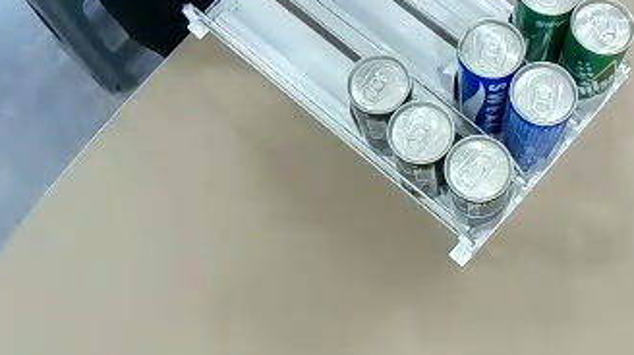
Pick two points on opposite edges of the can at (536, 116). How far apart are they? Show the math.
True size ≈ 4.5 cm
Edge pixels: (509, 107), (566, 126)
Apparent size = √((566 − 509)² + (126 − 107)²) = 60 px
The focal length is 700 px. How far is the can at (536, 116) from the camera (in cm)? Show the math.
Depth = focal length × true size / apparent size = 700 × 4.5 / 60 = 52.5 cm
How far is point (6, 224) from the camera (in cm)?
161.6
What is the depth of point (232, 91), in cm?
68.1
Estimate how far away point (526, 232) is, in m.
0.629
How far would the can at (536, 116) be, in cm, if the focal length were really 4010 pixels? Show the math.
Depth = focal length × true size / apparent size = 4010 × 4.5 / 60 = 300.8 cm
